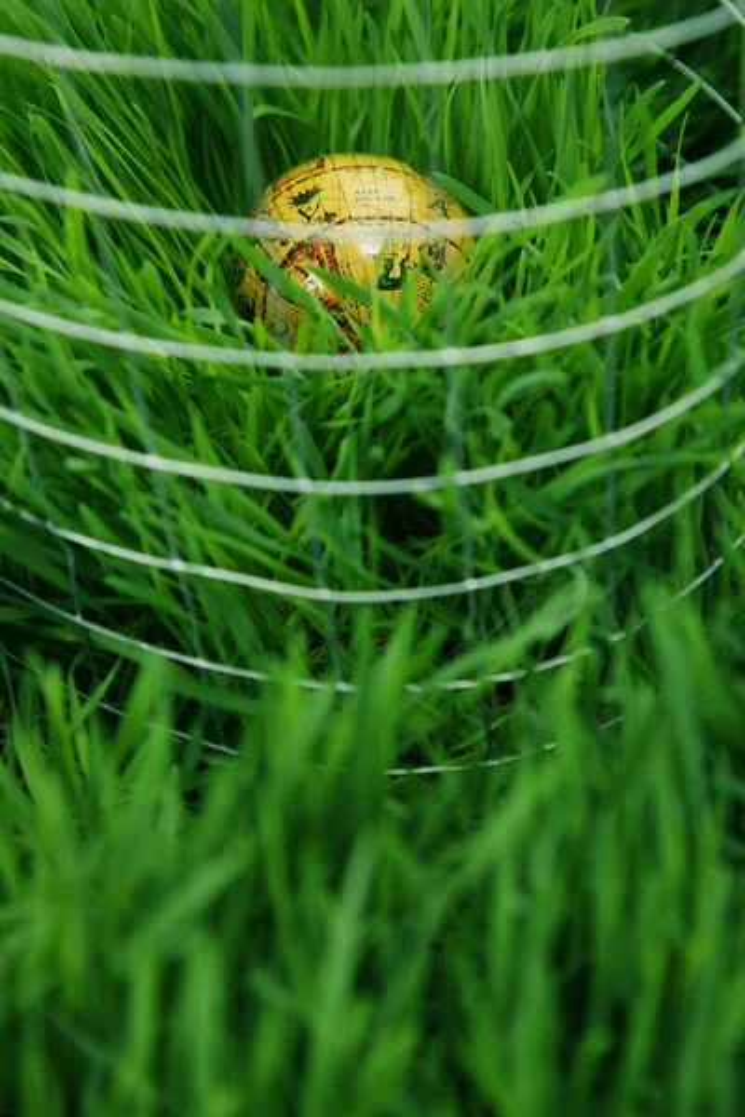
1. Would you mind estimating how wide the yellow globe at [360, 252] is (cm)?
About 10.3 cm
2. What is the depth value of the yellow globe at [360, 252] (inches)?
About 36.7 in
